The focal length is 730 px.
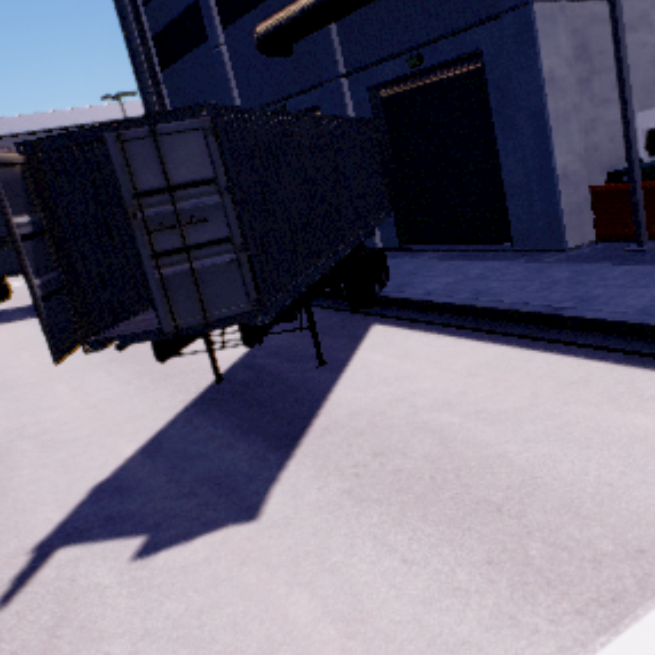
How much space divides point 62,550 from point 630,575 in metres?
5.18

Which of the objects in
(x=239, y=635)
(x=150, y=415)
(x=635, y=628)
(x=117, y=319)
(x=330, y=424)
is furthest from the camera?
(x=150, y=415)

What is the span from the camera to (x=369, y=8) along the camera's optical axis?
19.6m

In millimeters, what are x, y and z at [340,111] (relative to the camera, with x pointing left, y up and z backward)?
(-535, 6342, -21998)

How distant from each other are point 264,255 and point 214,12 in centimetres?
2184

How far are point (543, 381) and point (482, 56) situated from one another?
10.4 m

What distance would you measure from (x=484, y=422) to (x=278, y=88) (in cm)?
2022

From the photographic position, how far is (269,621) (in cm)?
517

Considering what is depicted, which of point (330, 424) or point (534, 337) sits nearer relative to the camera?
point (330, 424)

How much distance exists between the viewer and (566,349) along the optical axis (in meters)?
9.42

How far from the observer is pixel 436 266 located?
16.4 m

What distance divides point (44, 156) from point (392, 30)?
41.1 feet

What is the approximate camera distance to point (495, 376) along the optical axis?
903cm

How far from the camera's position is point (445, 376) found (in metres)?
9.51

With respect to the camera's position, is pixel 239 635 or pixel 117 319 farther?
pixel 117 319

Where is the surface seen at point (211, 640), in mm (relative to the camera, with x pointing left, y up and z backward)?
(759, -2163, -5148)

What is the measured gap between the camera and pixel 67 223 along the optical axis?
9093 mm

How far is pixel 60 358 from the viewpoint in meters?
8.05

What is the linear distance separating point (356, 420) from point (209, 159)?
334 centimetres

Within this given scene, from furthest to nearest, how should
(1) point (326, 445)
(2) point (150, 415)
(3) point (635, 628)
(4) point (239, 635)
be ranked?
(2) point (150, 415), (1) point (326, 445), (4) point (239, 635), (3) point (635, 628)

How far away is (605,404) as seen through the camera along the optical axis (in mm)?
7348

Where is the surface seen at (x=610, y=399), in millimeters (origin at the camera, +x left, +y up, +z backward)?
(-3039, -773, -7432)

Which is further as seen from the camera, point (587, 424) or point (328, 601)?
point (587, 424)
